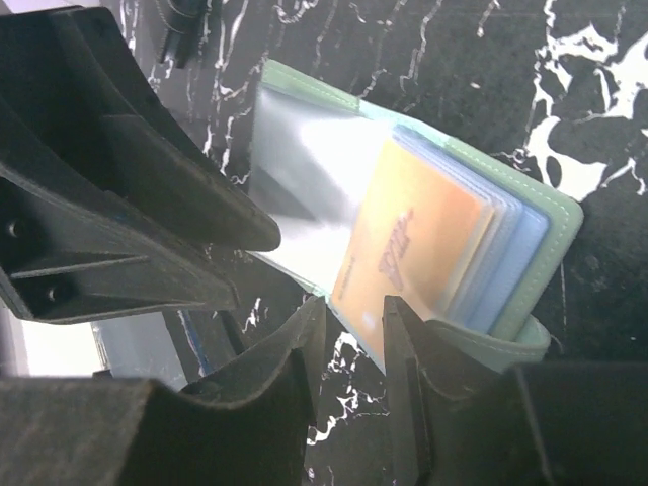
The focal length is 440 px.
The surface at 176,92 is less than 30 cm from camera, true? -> No
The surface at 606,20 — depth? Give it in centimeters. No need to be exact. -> Looks like 12 cm.
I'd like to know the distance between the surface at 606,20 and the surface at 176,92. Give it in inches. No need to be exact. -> Around 14 in.
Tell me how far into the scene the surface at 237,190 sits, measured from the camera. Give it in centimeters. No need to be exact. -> I'd estimate 20 cm.
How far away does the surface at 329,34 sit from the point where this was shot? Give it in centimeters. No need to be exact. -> Close to 22 cm.
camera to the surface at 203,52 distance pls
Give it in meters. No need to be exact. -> It's roughly 0.34 m from the lens.
